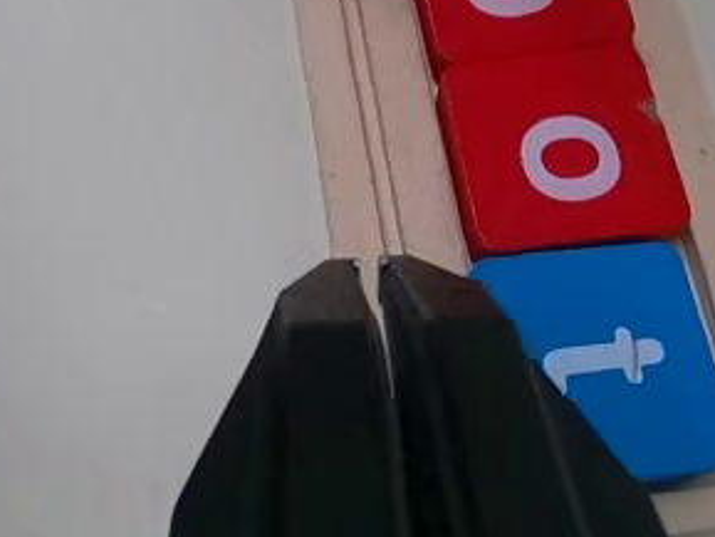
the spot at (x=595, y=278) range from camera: 5 inches
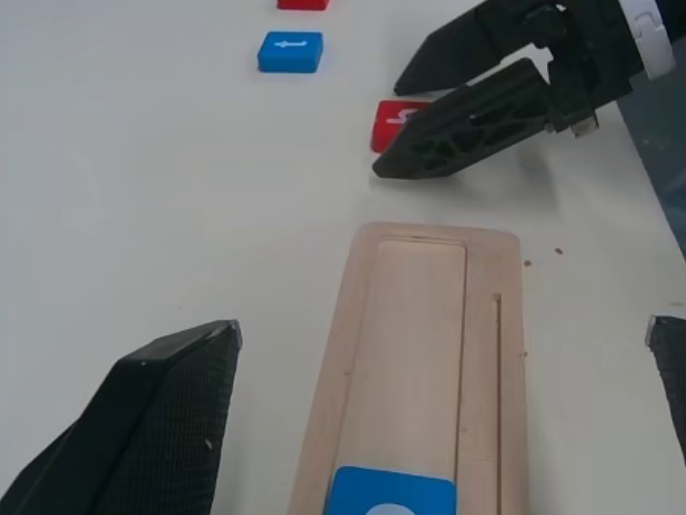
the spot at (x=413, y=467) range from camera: 6 inches
